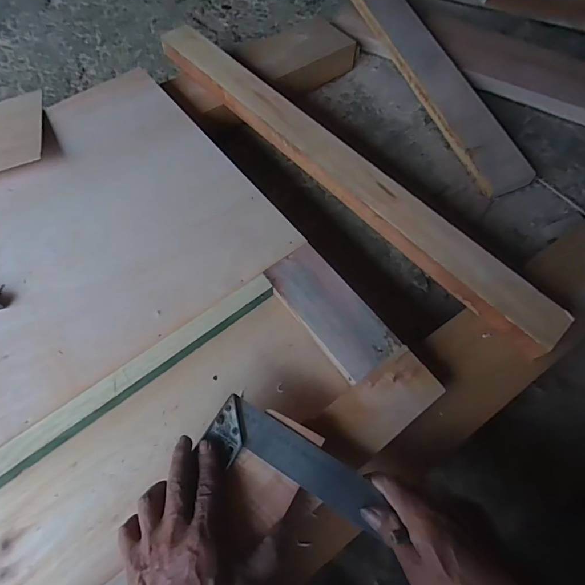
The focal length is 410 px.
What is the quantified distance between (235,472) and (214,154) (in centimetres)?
44.6

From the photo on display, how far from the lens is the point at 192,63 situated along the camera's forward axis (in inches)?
28.66

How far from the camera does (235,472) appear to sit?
16.21 inches

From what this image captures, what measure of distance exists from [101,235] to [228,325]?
0.219 meters

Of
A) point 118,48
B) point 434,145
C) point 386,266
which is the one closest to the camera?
point 386,266

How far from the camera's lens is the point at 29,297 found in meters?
0.526

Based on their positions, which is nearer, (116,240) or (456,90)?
(116,240)

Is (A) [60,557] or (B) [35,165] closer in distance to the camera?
(A) [60,557]

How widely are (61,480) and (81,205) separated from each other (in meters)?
0.357

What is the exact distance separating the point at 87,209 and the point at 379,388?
1.516 ft

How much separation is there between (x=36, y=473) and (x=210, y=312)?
26.4 centimetres

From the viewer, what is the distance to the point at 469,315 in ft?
1.779

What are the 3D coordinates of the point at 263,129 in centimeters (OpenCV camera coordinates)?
(-4.7, -26.8, 67.1)

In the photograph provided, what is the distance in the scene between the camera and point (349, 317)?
1.690 ft

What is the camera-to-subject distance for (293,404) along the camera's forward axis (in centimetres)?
49.4

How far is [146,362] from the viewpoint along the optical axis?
1.609ft

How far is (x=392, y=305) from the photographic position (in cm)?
66.4

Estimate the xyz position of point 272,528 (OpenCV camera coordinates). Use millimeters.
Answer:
(-19, 220, 383)

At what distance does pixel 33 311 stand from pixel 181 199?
24.0 cm

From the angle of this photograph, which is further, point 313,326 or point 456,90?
point 456,90

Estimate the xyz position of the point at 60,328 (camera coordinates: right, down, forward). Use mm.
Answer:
(-287, 44, 506)

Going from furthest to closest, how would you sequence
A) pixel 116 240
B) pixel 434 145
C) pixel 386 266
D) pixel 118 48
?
1. pixel 118 48
2. pixel 434 145
3. pixel 386 266
4. pixel 116 240

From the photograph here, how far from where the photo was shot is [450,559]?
33.0 centimetres
